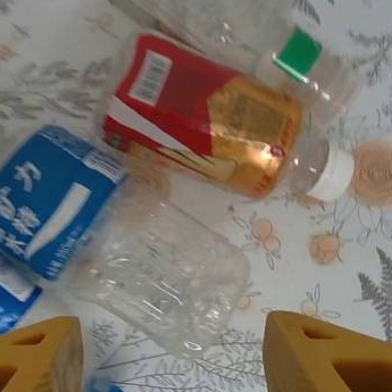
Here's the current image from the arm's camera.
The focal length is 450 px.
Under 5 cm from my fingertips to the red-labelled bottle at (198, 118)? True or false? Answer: false
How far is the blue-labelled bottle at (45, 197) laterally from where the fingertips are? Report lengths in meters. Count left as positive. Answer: 0.053
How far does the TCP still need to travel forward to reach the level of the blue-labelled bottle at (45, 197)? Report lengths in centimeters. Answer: 9.5
